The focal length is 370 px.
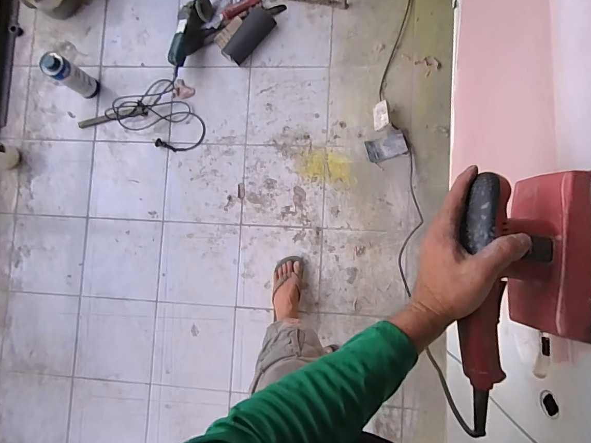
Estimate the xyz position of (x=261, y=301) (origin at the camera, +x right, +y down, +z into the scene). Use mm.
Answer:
(-128, 303, 1381)

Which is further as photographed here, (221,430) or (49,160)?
(49,160)

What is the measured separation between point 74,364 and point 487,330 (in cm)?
165.6

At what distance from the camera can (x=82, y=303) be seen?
4.893 ft

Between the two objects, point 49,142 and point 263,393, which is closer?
point 263,393

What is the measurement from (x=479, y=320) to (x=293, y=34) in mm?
1359

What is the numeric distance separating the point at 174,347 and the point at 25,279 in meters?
0.718

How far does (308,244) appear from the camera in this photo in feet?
4.478

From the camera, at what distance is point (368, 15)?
140.6 centimetres

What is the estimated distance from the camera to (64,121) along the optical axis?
152.6cm

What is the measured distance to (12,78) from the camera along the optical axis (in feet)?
5.099

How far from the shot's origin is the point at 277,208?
54.75 inches

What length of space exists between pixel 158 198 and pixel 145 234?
15.4cm

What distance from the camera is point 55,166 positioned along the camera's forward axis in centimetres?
153.8

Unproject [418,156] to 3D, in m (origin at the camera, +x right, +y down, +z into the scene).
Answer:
(0.453, -0.237, 1.343)

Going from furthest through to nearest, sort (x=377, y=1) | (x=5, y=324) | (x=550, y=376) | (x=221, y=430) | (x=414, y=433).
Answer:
1. (x=5, y=324)
2. (x=377, y=1)
3. (x=414, y=433)
4. (x=550, y=376)
5. (x=221, y=430)

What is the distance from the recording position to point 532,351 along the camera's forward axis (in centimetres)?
50.8

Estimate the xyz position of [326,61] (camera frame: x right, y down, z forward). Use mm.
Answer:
(122, -620, 1419)

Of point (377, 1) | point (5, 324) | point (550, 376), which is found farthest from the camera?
point (5, 324)

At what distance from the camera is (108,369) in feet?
4.882

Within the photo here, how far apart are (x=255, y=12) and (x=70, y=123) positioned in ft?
2.918

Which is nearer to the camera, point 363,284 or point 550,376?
point 550,376

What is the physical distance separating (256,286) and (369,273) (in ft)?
1.400
